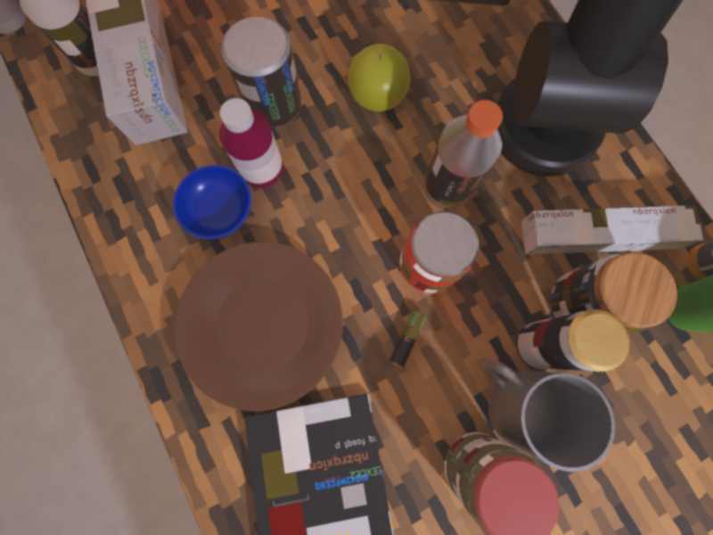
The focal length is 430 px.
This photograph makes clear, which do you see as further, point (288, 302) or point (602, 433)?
point (288, 302)

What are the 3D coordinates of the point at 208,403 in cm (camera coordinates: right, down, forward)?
(-16.7, 15.4, 48.8)

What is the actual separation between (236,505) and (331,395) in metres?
0.152

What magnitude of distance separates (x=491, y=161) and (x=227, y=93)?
0.359 m

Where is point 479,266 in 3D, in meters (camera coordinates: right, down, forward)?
(0.148, -0.002, 0.524)

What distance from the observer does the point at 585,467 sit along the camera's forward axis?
1.259ft

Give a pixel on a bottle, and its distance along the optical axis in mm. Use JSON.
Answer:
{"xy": [249, 144], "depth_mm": 450}

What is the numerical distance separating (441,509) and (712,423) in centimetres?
32.1

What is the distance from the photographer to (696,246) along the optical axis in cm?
52.7

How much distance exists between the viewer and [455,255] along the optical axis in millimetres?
426

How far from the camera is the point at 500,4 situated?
1.594ft

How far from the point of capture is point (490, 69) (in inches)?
22.90

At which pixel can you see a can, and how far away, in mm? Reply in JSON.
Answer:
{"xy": [574, 342], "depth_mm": 373}

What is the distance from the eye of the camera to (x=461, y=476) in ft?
1.318

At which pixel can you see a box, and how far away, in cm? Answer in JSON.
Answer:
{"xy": [135, 69], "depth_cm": 50.1}

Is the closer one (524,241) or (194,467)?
(194,467)

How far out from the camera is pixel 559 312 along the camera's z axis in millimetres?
492

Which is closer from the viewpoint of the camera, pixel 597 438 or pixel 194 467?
pixel 597 438

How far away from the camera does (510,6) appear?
60.3 centimetres

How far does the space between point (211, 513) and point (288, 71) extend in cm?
48.8
